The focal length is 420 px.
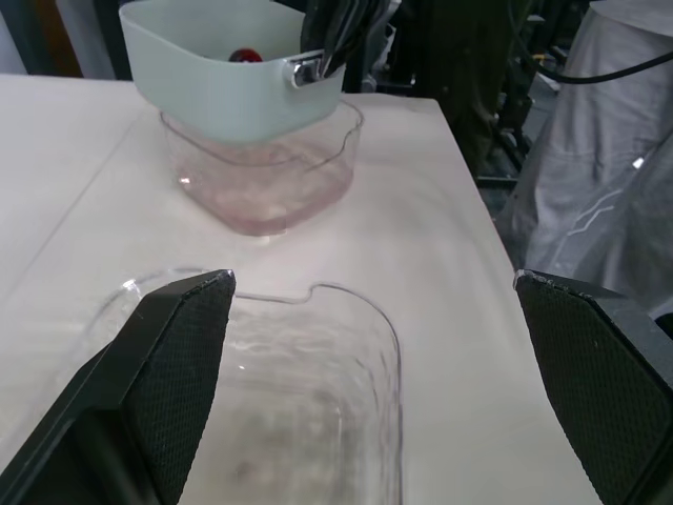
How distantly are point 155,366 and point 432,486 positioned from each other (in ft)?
0.66

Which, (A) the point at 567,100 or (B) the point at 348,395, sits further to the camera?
(A) the point at 567,100

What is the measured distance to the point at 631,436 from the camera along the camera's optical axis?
6.2 cm

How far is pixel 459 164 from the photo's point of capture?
0.47 metres

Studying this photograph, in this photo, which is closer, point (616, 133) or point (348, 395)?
point (348, 395)

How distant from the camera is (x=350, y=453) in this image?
227 millimetres

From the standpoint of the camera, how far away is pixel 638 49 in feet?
2.04

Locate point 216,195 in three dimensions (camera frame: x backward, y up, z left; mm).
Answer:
(-365, 52, 107)

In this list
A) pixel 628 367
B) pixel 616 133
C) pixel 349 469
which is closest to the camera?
pixel 628 367

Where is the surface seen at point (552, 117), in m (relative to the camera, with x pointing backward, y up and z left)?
(-0.762, 0.252, -0.397)

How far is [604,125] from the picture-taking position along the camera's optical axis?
711mm

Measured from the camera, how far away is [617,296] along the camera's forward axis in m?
0.07

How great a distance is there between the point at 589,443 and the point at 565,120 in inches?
31.93

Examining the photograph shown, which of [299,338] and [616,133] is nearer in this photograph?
[299,338]

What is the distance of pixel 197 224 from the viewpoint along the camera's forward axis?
0.36 meters

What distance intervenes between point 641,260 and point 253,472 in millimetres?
850

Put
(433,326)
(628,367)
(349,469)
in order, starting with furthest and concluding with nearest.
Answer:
1. (433,326)
2. (349,469)
3. (628,367)

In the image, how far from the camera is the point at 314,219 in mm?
380

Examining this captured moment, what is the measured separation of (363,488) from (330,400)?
51 mm

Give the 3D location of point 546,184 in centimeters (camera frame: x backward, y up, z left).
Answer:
(-80.5, 13.5, -40.6)

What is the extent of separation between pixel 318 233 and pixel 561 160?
615 mm

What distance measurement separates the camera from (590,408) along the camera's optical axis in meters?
0.07

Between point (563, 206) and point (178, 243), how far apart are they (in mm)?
744
